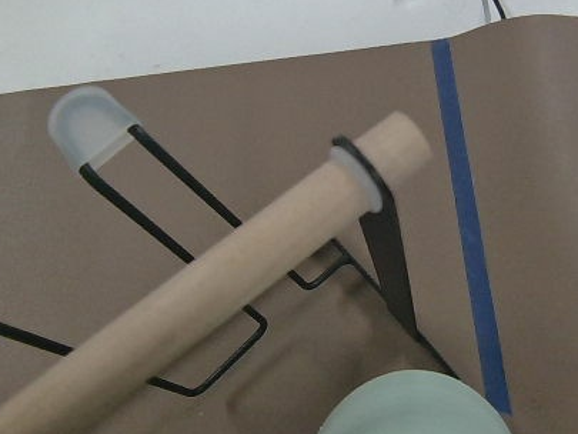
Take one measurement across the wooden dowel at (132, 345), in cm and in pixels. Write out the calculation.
True span ≈ 1.3 cm
Opposite edges: (113, 320), (155, 375)
Span in pixels = sqrt((155 - 113)^2 + (375 - 320)^2) = 69 px
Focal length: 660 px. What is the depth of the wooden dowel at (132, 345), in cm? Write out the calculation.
Distance from the camera = focal length * true span / span in pixels = 660 * 1.3 / 69 = 12.4 cm
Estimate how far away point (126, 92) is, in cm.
36.9
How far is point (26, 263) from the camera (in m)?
0.334
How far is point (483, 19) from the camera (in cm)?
49.5
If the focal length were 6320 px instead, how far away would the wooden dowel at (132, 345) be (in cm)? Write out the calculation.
Distance from the camera = focal length * true span / span in pixels = 6320 * 1.3 / 69 = 119.1 cm
